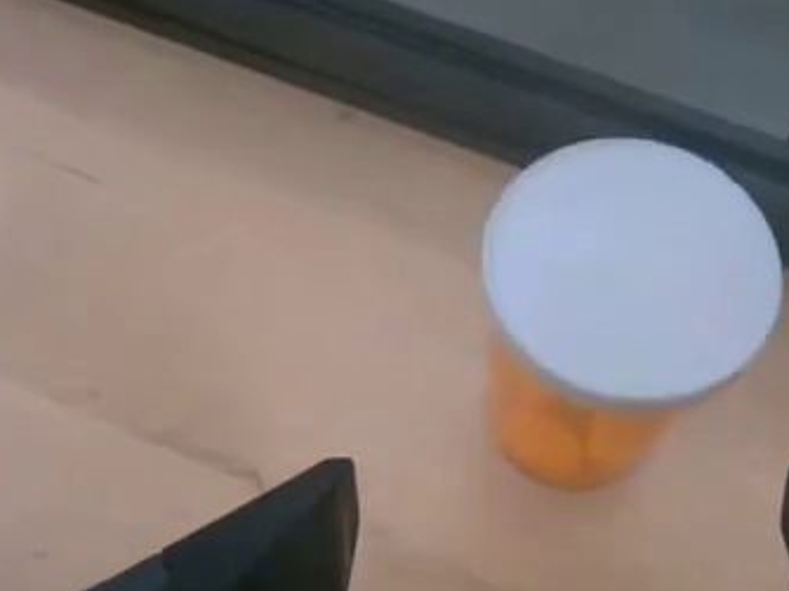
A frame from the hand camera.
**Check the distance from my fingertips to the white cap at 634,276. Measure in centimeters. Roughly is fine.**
Something like 4 centimeters.

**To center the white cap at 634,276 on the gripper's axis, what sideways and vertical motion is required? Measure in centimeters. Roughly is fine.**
The gripper should go 1 centimeter to the right and 3 centimeters up.

